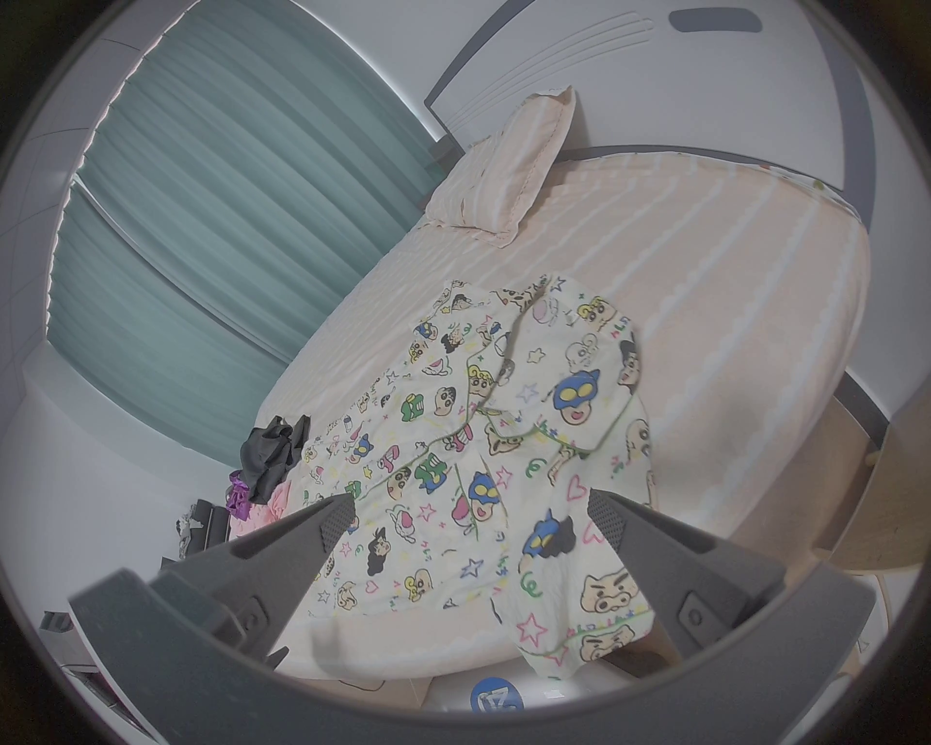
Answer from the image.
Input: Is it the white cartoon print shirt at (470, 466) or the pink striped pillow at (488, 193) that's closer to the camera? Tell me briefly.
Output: The white cartoon print shirt, it seems.
